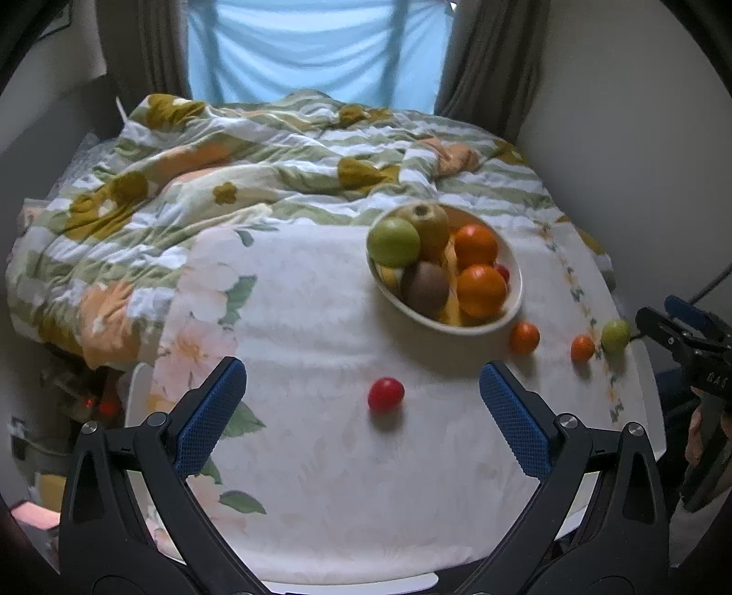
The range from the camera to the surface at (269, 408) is 232 mm.
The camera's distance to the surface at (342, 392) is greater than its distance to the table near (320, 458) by 39 mm.
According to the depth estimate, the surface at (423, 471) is 211 mm from the camera.
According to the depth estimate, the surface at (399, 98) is 1287 mm from the camera.
